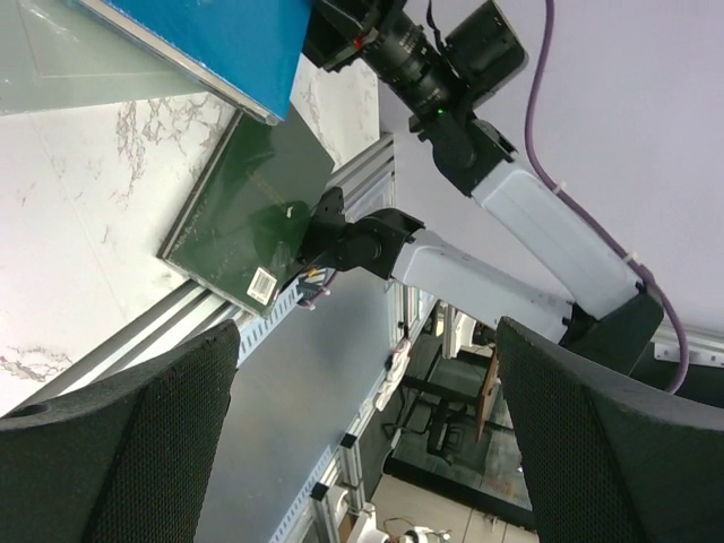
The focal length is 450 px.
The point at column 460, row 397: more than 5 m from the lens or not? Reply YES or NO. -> NO.
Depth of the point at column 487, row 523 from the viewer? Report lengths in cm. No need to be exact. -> Roughly 394 cm from the viewpoint.
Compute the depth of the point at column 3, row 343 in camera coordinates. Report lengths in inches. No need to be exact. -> The depth is 11 in.
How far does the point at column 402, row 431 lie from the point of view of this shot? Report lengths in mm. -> The point at column 402, row 431 sits about 4251 mm away.
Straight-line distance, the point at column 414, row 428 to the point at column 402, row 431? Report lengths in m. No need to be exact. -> About 0.13 m, straight-line.
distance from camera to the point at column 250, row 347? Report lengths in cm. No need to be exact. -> 53 cm or so.
